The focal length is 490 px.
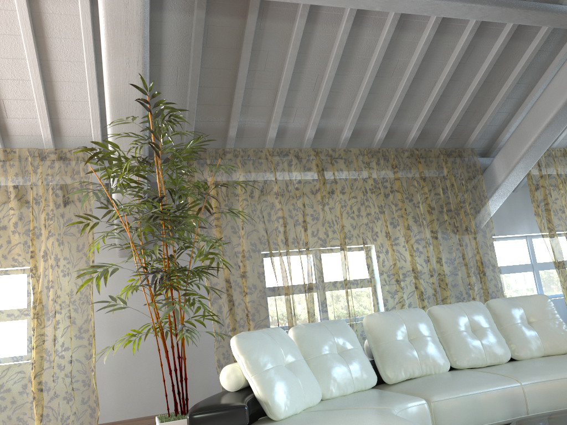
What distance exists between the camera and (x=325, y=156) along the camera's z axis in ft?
35.9

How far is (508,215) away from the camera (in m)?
6.93

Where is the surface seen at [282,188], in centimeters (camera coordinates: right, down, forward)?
(-3, -53, 1089)

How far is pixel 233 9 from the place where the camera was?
13.1 feet

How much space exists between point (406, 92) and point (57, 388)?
363 inches

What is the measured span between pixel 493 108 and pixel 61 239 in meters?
9.02

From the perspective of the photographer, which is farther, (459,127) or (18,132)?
(459,127)

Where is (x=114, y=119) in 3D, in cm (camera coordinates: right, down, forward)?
(-133, -74, 387)

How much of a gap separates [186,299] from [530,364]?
2.29 metres

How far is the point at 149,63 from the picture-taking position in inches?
166

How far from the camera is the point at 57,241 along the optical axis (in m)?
11.0

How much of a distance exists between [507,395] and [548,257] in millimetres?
5319

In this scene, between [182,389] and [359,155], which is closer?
[182,389]

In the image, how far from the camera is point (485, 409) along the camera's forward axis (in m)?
2.51

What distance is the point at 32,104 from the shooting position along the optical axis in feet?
14.0

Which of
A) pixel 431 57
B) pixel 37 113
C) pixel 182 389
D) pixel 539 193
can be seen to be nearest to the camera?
pixel 182 389

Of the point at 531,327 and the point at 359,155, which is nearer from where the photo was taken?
the point at 531,327

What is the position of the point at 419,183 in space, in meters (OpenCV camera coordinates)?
(3.02, -0.65, 10.92)

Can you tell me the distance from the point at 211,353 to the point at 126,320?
3.19 ft

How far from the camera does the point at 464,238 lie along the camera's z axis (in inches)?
418

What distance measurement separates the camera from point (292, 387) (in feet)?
7.58

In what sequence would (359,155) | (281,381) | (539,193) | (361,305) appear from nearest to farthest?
1. (281,381)
2. (361,305)
3. (359,155)
4. (539,193)

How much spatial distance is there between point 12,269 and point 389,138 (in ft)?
29.7
